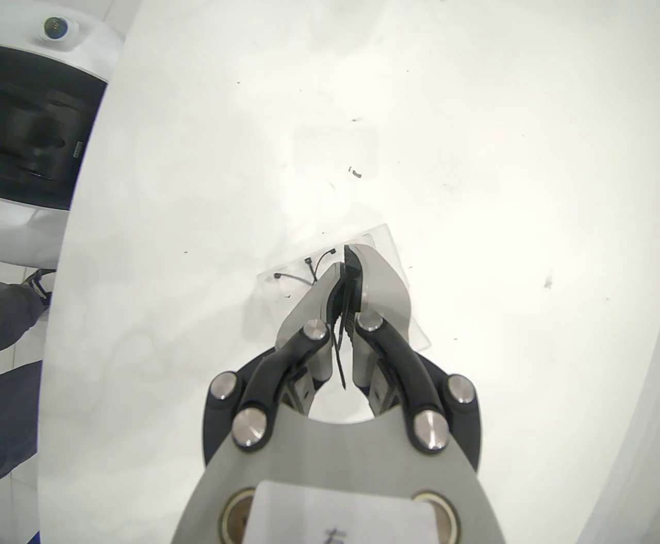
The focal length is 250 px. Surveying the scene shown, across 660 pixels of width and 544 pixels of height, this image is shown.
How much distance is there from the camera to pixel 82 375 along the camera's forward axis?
165 mm

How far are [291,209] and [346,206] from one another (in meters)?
0.04

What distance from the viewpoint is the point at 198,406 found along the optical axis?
0.17m

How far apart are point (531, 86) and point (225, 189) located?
26.5 centimetres

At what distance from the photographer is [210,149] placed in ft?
0.56

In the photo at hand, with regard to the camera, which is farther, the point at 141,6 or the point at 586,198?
the point at 586,198

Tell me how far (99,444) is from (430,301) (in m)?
0.28

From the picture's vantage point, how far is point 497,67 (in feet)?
0.64

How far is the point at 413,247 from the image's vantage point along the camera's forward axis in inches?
7.43

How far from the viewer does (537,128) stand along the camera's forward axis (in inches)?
7.85

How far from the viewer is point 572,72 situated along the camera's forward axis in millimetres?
203

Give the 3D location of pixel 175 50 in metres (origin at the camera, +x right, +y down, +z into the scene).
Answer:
(-0.114, -0.152, 0.165)

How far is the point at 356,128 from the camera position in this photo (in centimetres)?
18.1

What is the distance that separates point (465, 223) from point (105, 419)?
1.027 ft

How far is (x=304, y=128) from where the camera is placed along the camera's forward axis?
176 mm

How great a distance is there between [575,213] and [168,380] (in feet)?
1.17

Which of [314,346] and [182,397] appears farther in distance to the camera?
[182,397]

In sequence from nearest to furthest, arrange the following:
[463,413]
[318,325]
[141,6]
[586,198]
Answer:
[463,413], [318,325], [141,6], [586,198]

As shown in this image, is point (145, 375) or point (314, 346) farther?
point (145, 375)

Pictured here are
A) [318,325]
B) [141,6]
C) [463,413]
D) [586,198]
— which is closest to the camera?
[463,413]

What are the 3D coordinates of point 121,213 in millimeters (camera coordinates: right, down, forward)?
(-147, -33, 165)

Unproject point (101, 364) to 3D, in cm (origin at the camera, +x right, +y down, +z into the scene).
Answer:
(-16.8, 7.6, 16.6)

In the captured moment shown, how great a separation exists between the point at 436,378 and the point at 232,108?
20.1 cm
